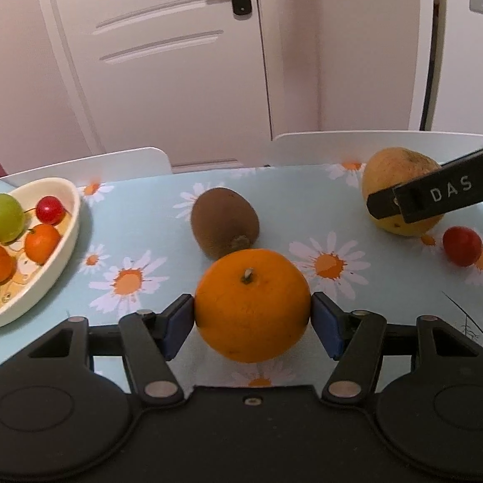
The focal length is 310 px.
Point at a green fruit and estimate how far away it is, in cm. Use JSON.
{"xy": [2, 214], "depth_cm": 24.8}
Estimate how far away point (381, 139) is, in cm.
28.1
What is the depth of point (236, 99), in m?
1.111
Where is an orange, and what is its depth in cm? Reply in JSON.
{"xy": [252, 297], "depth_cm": 13.0}
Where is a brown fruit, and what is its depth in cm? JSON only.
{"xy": [225, 224], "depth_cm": 21.8}
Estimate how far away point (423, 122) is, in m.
0.349
